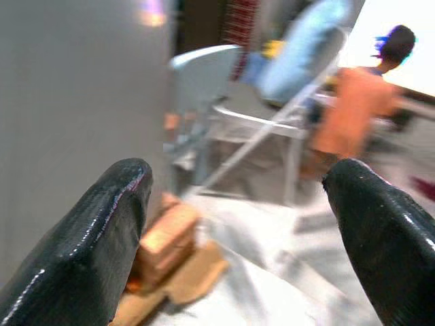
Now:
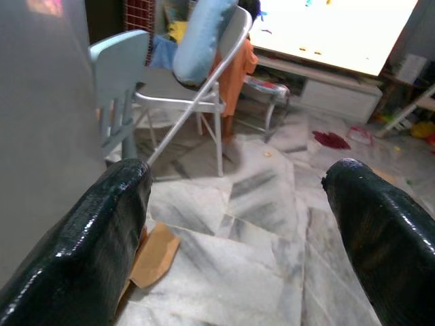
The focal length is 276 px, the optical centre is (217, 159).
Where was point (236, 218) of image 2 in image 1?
[294, 256]
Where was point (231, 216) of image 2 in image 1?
[288, 253]
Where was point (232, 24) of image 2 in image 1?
[332, 47]
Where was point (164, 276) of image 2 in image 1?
[201, 297]
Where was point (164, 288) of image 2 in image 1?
[198, 310]
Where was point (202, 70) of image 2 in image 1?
[285, 91]
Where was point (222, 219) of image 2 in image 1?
[278, 253]
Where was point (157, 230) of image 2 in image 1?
[208, 247]
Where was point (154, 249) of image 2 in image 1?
[198, 266]
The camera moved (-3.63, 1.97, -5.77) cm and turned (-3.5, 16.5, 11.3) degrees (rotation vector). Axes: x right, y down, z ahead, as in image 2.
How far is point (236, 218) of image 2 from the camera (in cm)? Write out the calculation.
Match in image 1: (294, 256)
Lens distortion: small
Corrected for the turn = (294, 256) rotated by (3.5, -16.5, -11.3) degrees = (227, 225)
Shift in x = 227 - 236 = -9 px, too small to triangulate
Estimated depth ≈ 112.5 cm
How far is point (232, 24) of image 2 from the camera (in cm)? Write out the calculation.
Match in image 1: (332, 47)
Lens distortion: small
Corrected for the turn = (332, 47) rotated by (3.5, -16.5, -11.3) degrees = (225, 22)
Shift in x = 225 - 232 = -7 px, too small to triangulate
Estimated depth ≈ 104.6 cm
